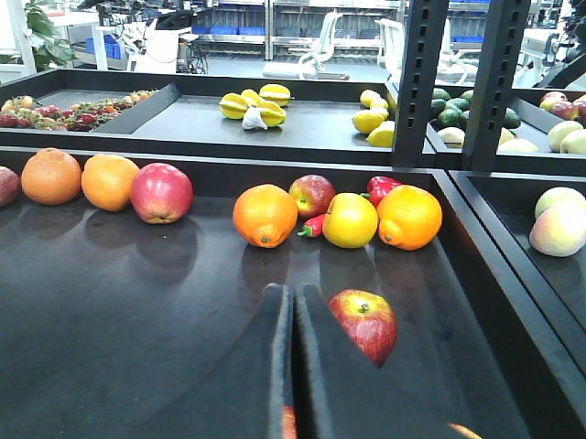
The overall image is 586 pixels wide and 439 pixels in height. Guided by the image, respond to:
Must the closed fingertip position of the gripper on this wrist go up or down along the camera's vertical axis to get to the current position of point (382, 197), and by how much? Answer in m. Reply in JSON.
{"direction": "up", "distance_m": 0.043}

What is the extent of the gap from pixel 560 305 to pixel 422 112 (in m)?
0.42

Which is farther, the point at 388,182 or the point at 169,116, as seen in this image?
the point at 169,116

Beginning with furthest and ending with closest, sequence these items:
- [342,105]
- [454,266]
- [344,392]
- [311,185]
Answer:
[342,105] → [311,185] → [454,266] → [344,392]

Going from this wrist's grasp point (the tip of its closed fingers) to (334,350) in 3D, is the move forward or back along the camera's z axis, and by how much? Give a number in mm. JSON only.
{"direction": "back", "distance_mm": 36}

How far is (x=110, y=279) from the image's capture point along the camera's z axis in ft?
1.96

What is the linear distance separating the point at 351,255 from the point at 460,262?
0.15 meters

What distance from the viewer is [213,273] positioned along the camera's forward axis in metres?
0.62

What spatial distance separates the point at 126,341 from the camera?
0.49m

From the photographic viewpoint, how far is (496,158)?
0.89m

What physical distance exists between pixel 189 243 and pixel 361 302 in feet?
1.09

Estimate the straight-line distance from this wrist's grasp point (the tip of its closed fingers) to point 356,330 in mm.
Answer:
320

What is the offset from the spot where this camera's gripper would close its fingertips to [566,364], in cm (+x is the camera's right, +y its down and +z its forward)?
(23.4, 10.7, 27.2)

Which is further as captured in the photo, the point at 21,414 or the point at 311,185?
the point at 311,185

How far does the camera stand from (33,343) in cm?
48.5

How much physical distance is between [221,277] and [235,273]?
0.073 ft

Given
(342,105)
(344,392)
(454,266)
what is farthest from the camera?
(342,105)

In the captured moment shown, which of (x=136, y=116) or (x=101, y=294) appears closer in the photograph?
(x=101, y=294)

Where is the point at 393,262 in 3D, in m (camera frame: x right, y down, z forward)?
(0.145, 0.083, 0.659)

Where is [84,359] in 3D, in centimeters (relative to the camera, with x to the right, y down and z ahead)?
(-21.5, 16.0, 46.8)

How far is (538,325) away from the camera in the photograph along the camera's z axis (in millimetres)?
439

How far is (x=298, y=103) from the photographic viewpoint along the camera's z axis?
1524 mm

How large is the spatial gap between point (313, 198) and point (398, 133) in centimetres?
21.1

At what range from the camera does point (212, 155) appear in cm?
92.0

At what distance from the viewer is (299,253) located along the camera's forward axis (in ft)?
2.21

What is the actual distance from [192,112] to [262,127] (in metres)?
0.28

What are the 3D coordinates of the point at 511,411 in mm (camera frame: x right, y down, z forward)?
(204, 194, 428)
